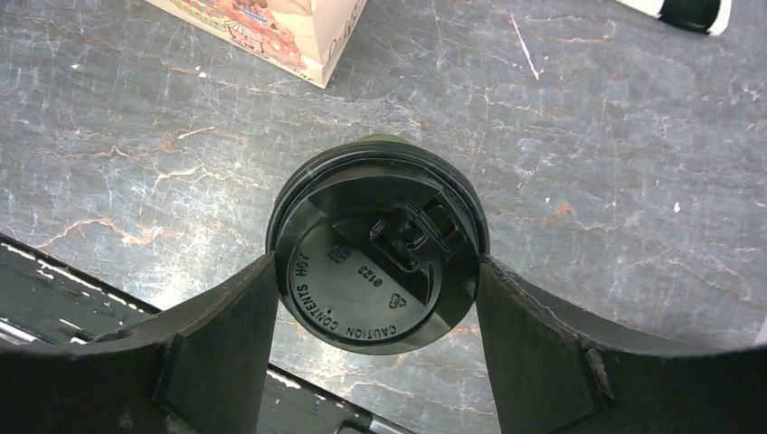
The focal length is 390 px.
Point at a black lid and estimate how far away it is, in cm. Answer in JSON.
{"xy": [376, 235], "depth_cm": 13.8}
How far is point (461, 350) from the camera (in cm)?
38.4
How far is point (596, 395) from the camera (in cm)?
6.4
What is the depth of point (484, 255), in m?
0.140
